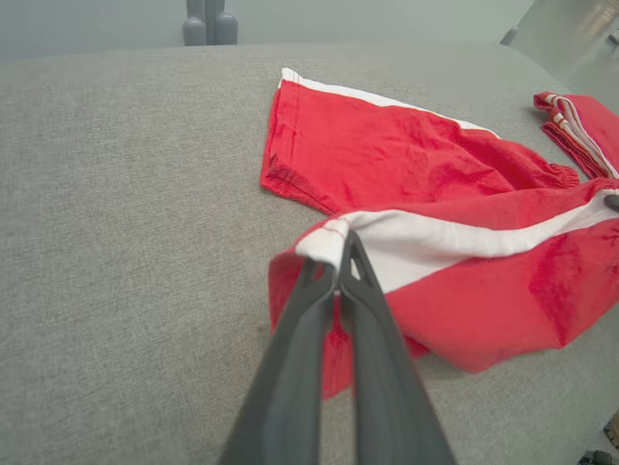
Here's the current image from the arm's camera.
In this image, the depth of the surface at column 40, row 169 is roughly 8.3 inches.
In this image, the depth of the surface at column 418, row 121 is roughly 11.7 inches.
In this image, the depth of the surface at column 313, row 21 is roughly 26.2 inches.
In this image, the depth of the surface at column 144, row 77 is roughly 10.9 inches.
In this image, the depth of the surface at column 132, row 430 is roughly 6.2 inches.
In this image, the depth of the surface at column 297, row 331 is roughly 2.7 inches.
